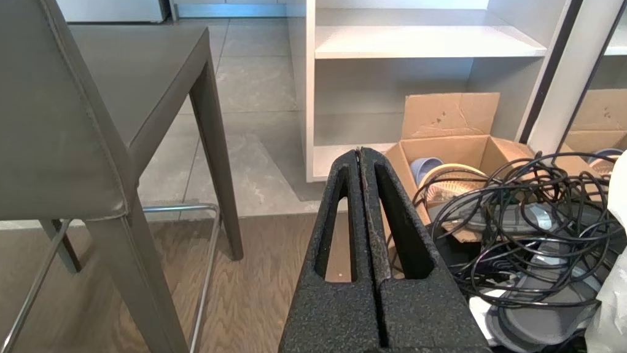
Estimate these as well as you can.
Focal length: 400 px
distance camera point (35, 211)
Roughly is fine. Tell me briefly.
340 millimetres.

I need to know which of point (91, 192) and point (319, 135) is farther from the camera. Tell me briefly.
Looks like point (319, 135).

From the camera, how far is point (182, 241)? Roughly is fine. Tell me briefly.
Looks like 1022 millimetres.

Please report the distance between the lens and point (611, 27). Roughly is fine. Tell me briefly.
Somewhere near 714 millimetres.

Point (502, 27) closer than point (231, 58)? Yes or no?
yes

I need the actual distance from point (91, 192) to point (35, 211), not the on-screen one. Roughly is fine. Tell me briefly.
Looks like 54 millimetres.

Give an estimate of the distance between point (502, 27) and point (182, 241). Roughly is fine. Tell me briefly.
It's about 989 millimetres.

